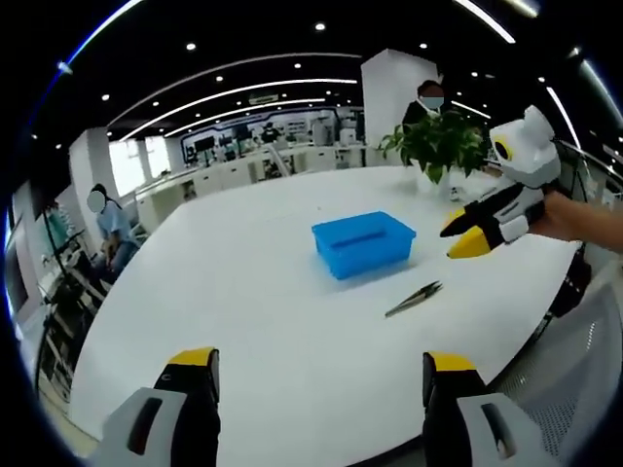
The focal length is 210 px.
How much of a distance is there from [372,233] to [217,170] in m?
2.459

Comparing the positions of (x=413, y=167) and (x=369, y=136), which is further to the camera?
(x=369, y=136)

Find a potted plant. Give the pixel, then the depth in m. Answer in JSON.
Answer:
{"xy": [437, 146], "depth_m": 0.522}

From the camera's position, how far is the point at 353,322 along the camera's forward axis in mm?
270

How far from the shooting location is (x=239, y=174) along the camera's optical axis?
2306 millimetres

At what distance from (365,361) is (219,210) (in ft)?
2.484

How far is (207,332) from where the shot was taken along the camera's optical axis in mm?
264

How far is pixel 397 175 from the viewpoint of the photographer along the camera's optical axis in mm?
958

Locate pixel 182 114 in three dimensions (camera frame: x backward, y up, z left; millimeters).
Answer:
(-3474, 3537, 3621)

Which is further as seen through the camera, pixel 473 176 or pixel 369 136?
pixel 369 136

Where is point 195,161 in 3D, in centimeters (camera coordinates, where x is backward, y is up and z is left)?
(-431.1, 240.5, 339.6)

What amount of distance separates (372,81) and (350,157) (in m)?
1.505

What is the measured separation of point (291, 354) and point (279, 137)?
16.850 ft

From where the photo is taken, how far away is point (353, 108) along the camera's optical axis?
14.600 ft

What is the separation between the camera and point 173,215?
80.5 centimetres

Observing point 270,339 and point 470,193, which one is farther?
point 470,193

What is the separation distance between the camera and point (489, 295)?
26.5 cm

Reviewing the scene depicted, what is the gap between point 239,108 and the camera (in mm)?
4102

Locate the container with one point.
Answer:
[361,242]
